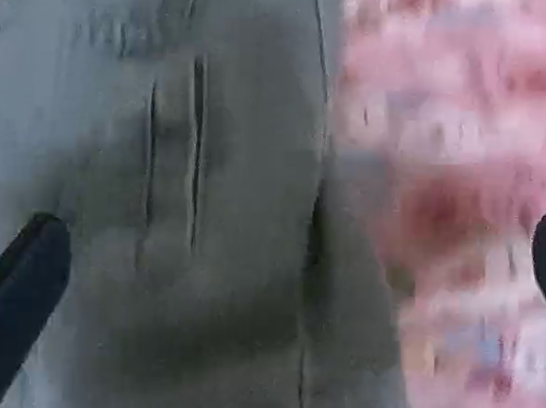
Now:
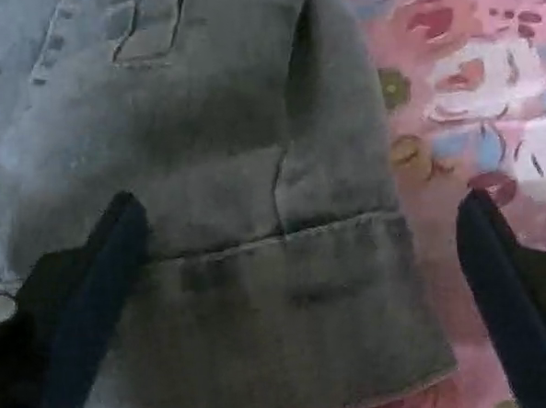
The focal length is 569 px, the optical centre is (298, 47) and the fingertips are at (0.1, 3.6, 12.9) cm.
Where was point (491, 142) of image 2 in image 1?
[490, 342]
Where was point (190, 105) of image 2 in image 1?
[214, 311]
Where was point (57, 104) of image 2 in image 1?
[80, 304]
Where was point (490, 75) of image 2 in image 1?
[491, 270]
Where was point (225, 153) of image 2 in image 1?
[247, 352]
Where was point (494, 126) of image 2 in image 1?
[494, 326]
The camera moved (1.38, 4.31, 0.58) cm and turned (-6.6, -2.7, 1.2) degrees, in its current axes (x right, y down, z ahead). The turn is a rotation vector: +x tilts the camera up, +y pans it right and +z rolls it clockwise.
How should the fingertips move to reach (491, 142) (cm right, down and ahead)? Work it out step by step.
In image 1: (490, 342)
Lens distortion: too large to triangulate
Depth by eye ≈ 14.8 cm
Right of the camera ≈ 5.3 cm
Down from the camera ≈ 2.6 cm
From the fingertips = (right, down, depth) - fingertips = (5.3, 2.6, 14.8) - (0.1, 3.6, 12.9) = (5.2, -1.0, 1.9) cm
Between the fingers? no
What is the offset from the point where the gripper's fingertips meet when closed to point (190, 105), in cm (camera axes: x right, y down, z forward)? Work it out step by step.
In image 1: (214, 311)
Lens distortion: too large to triangulate
Depth by eye ≈ 15.2 cm
Right of the camera = (x - centre x) × depth / focal length = (190 - 298) × 15.2 / 569 = -2.9 cm
Down from the camera = (y - centre y) × depth / focal length = (105 - 47) × 15.2 / 569 = 1.5 cm
From the fingertips = (right, down, depth) - fingertips = (-2.9, 1.5, 15.2) - (0.1, 3.6, 12.9) = (-3.0, -2.1, 2.3) cm
Between the fingers? no
